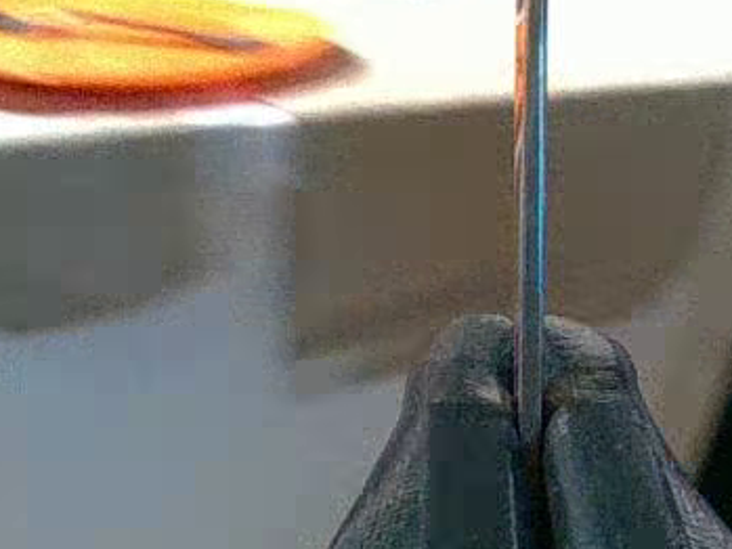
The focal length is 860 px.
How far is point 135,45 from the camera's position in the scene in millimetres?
463

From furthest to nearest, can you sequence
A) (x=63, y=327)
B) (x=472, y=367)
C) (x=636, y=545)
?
(x=63, y=327), (x=472, y=367), (x=636, y=545)

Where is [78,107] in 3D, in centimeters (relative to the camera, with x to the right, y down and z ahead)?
(-12.8, -7.4, 39.2)

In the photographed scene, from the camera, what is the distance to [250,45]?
1.557 ft

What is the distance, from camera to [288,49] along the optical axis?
1.531 ft

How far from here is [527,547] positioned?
6.0 centimetres

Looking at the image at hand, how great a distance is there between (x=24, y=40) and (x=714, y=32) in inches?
17.13

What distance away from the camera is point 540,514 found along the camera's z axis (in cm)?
6.5

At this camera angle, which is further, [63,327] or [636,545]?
[63,327]

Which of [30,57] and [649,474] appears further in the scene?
[30,57]

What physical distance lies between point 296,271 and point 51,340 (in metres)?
0.125

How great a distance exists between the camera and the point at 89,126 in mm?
376

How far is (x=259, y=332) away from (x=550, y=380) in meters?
0.401

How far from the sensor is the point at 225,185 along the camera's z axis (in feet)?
1.329

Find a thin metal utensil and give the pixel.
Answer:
[535,84]

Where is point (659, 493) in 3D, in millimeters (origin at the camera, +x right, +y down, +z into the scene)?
(22, 16, 61)

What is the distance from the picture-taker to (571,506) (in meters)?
0.062

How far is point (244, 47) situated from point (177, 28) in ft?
0.151
